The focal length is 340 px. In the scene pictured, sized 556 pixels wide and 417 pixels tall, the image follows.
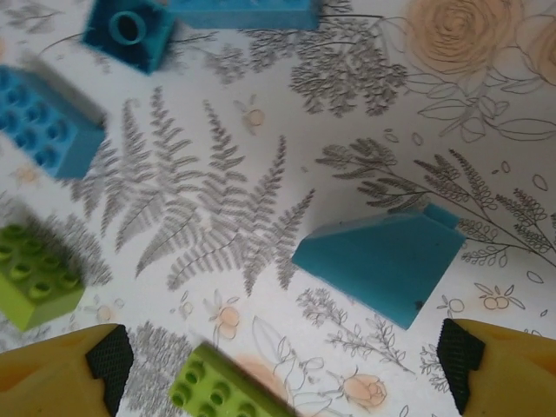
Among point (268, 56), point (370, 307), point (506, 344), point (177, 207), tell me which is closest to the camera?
point (506, 344)

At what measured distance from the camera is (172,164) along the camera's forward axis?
0.572 ft

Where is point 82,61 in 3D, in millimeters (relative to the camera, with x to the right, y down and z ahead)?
(-110, -81, 185)

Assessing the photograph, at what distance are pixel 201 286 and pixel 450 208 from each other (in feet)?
0.406

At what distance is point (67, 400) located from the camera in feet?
0.220

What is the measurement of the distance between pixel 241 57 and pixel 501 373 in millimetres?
151

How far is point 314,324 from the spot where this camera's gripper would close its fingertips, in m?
0.071

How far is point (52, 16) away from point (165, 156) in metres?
0.107

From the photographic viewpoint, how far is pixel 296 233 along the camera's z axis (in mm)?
158

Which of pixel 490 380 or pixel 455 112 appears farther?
pixel 455 112

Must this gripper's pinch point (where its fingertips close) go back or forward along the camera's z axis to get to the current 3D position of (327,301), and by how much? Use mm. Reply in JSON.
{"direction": "forward", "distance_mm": 64}

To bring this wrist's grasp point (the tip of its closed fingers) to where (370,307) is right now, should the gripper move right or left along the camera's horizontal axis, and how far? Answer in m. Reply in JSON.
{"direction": "right", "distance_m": 0.031}

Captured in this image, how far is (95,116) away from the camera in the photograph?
18.6cm

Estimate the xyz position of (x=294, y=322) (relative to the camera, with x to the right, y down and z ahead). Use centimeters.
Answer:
(0.6, 5.5, 16.3)

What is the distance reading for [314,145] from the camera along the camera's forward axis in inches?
5.98

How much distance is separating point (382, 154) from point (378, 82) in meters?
0.030

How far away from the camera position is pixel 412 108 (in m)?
0.139

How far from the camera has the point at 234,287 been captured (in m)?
0.170

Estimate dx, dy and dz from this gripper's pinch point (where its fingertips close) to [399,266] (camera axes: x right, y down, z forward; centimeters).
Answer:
(3.9, -1.6, 2.2)

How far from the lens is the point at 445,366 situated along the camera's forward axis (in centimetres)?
9.2

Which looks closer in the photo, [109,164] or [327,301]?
[327,301]

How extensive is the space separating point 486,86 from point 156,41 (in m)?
0.145

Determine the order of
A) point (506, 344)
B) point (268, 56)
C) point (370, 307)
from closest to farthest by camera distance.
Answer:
1. point (506, 344)
2. point (370, 307)
3. point (268, 56)

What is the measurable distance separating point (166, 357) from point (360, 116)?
16.2 centimetres

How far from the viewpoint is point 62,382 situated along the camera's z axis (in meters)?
0.066

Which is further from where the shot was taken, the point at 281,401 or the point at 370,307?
the point at 281,401

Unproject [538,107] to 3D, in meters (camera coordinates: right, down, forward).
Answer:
(0.097, -0.038, 0.126)
